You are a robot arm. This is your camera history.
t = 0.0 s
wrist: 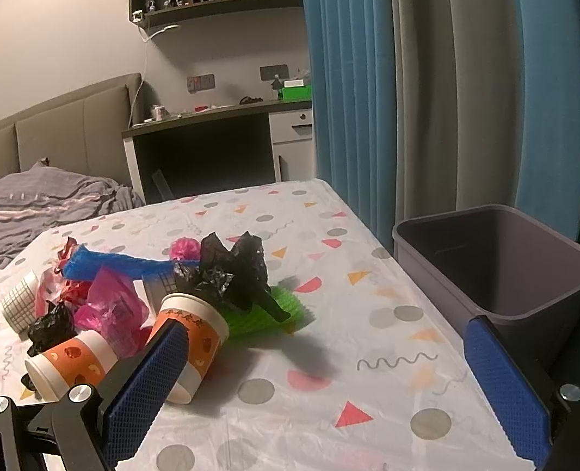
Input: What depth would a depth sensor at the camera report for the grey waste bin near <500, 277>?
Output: ~490 millimetres.
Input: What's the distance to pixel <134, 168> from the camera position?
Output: ~1499 millimetres.
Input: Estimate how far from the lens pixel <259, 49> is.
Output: ~1860 millimetres.
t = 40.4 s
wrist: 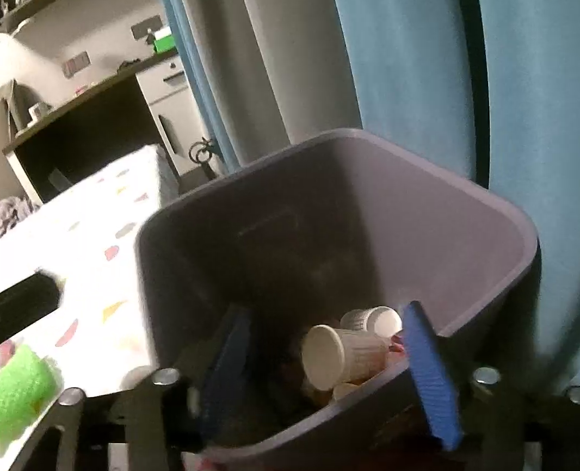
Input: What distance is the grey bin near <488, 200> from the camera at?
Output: ~191 millimetres.
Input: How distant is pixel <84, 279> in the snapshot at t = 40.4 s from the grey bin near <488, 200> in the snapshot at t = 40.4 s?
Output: ~389 millimetres.
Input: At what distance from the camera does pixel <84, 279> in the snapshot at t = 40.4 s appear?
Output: ~323 millimetres.
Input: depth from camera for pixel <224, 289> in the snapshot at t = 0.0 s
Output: ~274 millimetres.
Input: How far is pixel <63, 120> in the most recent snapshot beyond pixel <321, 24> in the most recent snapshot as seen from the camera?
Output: ~1023 millimetres.
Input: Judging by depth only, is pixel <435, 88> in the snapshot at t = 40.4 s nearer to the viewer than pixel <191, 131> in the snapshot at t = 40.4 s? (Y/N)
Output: Y.
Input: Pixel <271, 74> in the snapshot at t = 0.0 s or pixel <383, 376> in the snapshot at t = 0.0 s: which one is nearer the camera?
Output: Pixel <383, 376> in the snapshot at t = 0.0 s.
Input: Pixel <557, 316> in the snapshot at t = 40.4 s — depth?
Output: ~152 millimetres.
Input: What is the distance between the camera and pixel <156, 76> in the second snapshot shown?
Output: ~1213 millimetres.
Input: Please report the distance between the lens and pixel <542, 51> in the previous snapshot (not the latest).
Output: ~301 millimetres.
